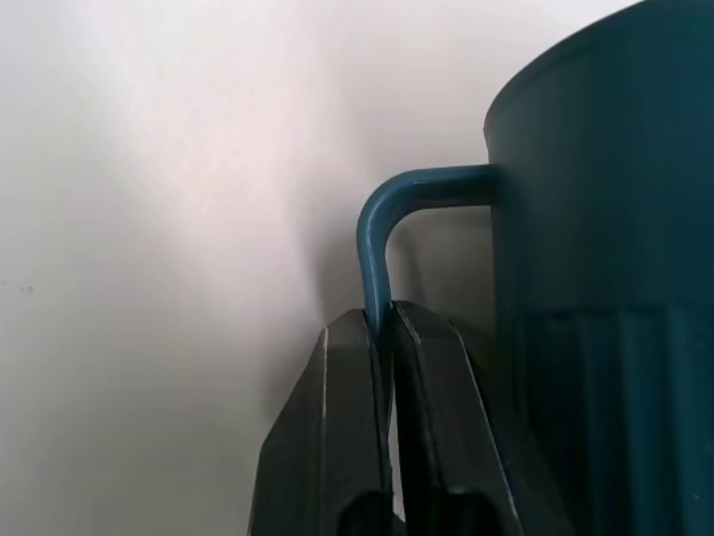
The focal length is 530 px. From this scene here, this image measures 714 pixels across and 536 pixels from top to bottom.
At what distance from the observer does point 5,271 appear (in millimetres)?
116

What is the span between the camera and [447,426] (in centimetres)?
6.2

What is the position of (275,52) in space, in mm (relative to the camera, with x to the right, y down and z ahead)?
(-21, -55, 133)

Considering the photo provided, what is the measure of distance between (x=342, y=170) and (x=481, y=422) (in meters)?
0.080

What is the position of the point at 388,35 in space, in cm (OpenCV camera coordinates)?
(0.8, -6.1, 13.8)

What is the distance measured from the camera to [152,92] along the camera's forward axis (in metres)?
0.128

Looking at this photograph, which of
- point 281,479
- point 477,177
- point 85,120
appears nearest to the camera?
point 281,479

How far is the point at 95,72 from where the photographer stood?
12.7 centimetres

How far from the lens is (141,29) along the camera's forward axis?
0.131 metres

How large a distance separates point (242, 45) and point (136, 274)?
6.3 cm

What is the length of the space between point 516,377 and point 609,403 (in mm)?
18

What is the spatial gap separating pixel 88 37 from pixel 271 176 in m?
0.057

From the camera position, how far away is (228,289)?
0.393 feet

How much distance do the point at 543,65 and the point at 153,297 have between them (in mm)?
92

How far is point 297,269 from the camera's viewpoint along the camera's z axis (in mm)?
122

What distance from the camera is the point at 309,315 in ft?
0.392

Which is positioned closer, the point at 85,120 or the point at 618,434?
the point at 618,434

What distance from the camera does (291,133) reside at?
130 mm

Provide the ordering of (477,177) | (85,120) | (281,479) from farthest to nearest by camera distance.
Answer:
(85,120)
(477,177)
(281,479)

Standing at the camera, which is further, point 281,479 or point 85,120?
point 85,120

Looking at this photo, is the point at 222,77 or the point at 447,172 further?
the point at 222,77

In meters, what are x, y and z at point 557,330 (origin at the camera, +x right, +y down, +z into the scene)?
(0.029, 0.009, 0.076)

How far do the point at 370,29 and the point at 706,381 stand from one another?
11.3cm
